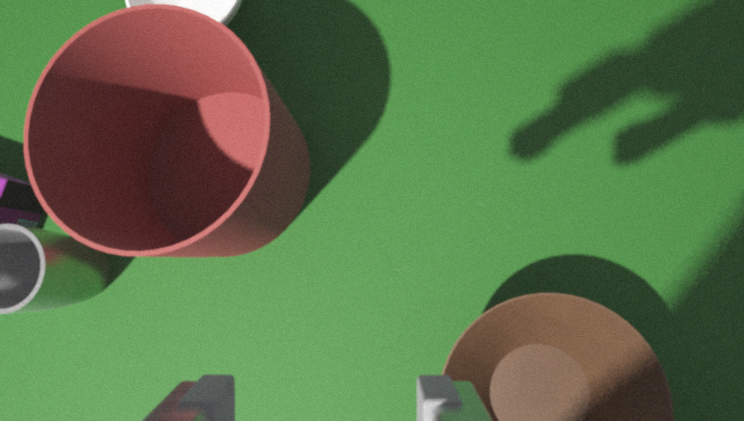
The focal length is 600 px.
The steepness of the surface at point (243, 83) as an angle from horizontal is 87°.
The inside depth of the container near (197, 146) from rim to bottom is 116 millimetres.
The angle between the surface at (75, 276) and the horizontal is 88°.
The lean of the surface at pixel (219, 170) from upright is 90°.
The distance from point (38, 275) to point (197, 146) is 138 millimetres.
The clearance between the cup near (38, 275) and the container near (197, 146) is 34 millimetres.
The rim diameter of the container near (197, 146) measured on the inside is 126 millimetres.
